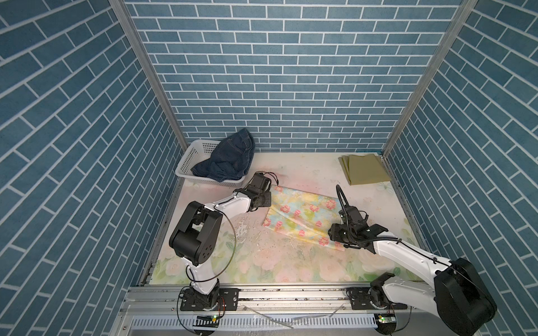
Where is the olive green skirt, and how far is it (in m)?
(369, 168), 1.132 m
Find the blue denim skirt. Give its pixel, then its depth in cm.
(233, 157), 116.5 cm
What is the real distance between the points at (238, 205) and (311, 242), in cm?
41.3
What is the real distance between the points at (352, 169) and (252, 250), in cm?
67.9
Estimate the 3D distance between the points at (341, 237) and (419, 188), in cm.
50.6
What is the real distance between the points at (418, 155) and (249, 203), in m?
0.850
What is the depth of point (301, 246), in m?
0.881
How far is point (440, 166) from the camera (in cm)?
85.3
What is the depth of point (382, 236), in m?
0.601
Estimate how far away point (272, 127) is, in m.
1.143
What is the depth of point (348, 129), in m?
1.155
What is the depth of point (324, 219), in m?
0.958
